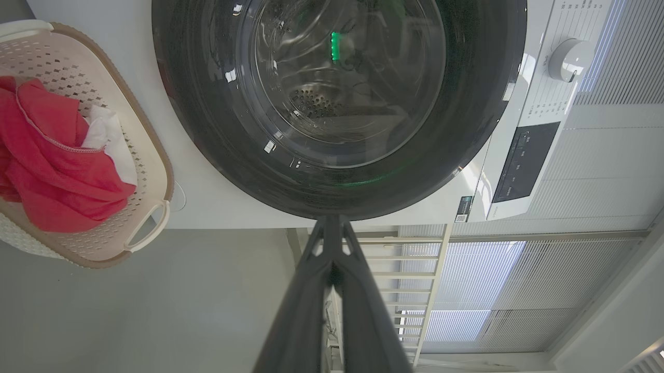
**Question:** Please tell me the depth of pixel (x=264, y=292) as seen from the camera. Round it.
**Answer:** I'd estimate 133 centimetres.

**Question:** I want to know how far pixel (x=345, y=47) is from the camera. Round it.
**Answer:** Depth: 39 centimetres.

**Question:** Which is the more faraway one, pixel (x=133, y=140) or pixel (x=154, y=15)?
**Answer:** It would be pixel (x=133, y=140).

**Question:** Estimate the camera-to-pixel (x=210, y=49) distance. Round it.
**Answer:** Approximately 34 centimetres.

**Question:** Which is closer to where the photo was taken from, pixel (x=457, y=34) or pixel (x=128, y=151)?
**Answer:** Pixel (x=457, y=34) is closer.

